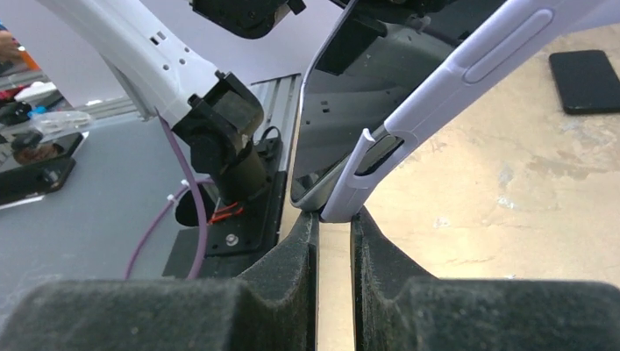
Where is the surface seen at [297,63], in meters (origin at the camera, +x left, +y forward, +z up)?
(0.021, 0.694, 0.203)

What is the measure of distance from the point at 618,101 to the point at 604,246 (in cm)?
21.1

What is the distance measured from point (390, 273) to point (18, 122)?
1.236 metres

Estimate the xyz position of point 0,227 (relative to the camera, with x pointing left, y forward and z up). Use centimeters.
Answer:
(47.1, 61.7, -8.0)

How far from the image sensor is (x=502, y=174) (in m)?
0.404

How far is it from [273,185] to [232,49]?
31.8 centimetres

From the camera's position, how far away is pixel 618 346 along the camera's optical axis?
2.9 centimetres

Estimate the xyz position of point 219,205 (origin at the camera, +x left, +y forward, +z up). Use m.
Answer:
(0.112, 0.487, -0.038)

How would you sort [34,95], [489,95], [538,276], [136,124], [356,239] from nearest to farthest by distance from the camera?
[356,239], [538,276], [489,95], [136,124], [34,95]

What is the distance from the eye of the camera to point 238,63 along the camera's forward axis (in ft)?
2.317

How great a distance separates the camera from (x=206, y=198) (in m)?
0.504

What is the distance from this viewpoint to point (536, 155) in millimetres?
408

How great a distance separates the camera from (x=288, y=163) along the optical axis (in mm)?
531

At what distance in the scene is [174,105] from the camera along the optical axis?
38.3cm

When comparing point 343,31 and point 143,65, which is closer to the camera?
point 343,31

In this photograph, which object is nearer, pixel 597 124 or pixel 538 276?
pixel 538 276

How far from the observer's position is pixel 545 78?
0.501 m

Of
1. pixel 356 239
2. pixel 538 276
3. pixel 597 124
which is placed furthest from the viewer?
pixel 597 124

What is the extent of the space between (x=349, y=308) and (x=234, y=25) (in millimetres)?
257

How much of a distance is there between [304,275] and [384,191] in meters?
0.370

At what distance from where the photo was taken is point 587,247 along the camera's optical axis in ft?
1.035

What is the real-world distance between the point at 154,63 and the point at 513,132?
0.404 m

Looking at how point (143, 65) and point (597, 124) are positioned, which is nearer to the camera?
point (143, 65)
